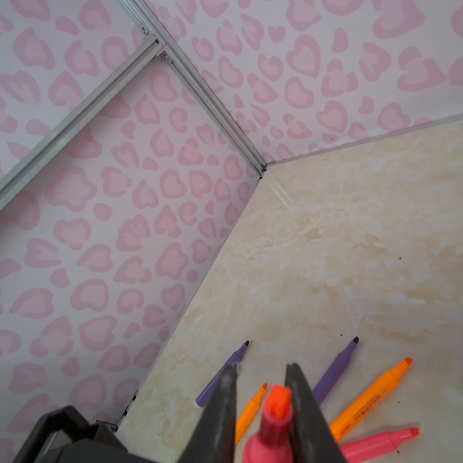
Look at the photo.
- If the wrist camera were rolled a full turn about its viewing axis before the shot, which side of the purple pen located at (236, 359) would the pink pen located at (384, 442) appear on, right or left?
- Right
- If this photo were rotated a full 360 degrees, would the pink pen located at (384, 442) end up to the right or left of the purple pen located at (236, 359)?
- Right
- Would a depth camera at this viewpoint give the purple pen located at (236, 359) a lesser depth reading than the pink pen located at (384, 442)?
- No
